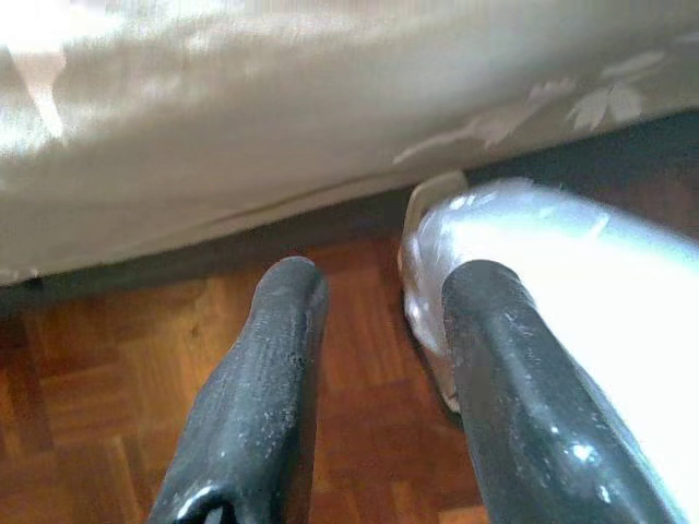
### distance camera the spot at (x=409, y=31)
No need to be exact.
14 centimetres

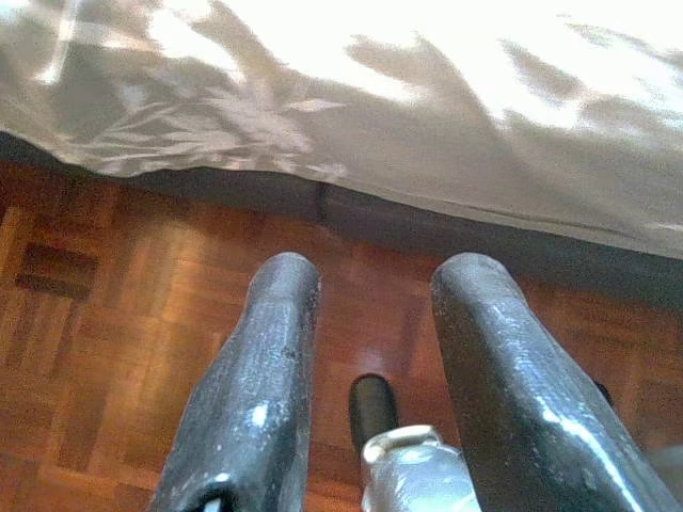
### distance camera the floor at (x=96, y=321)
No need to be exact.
70 centimetres

